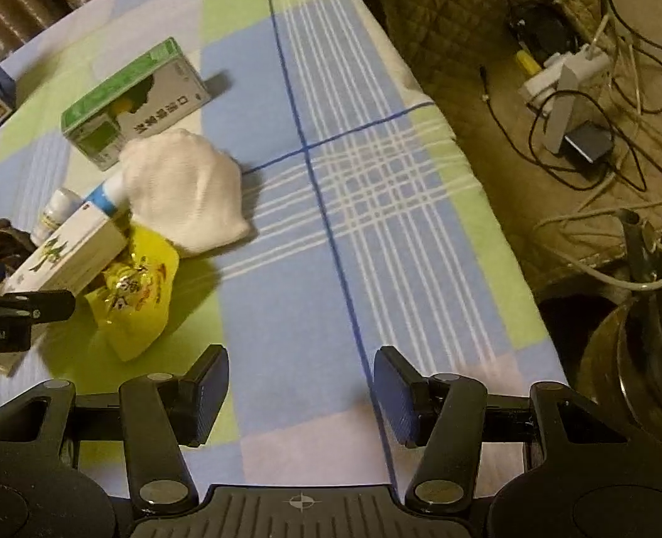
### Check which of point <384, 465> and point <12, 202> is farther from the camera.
Point <12, 202>.

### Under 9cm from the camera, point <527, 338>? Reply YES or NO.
NO.

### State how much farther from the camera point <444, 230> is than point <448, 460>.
18.7cm.

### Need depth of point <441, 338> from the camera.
23.0cm.

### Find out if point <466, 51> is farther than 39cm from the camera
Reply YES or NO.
YES.

